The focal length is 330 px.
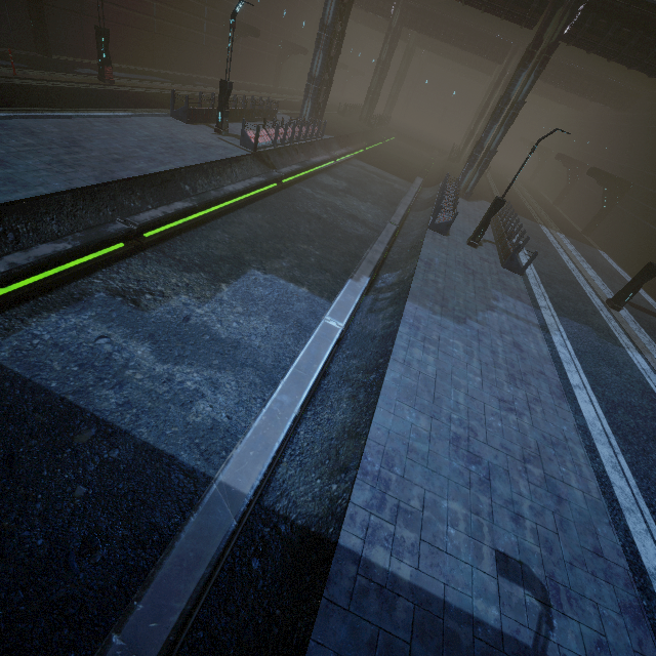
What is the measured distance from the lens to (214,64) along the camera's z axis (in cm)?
3225

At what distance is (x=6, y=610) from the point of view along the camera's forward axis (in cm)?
393

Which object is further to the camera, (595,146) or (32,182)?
(595,146)

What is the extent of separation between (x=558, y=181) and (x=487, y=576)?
5397cm

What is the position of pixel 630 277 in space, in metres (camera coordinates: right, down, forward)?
(21.35, -3.58, 23.12)

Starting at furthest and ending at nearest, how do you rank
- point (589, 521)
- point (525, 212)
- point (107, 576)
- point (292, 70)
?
point (292, 70), point (525, 212), point (589, 521), point (107, 576)

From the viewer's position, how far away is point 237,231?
12734 mm

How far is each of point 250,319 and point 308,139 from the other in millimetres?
19967

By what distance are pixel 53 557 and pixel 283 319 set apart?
6616mm

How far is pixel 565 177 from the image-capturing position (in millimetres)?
41938

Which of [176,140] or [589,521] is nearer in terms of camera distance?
[589,521]

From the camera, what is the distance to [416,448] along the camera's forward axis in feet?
20.4

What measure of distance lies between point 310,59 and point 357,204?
43816 millimetres

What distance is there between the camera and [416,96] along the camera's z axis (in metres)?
69.8

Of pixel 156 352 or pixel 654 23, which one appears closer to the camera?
pixel 156 352

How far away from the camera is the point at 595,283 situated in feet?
62.0

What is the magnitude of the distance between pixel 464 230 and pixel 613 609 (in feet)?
57.1

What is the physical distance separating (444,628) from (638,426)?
872 centimetres

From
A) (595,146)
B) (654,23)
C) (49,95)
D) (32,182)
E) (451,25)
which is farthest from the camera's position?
(595,146)

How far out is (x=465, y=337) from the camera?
986cm

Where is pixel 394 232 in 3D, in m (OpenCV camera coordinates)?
(3.22, -4.68, 16.00)

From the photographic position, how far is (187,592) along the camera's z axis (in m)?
3.99

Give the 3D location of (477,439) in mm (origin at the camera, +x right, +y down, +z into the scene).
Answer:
(3130, 2334, 6883)
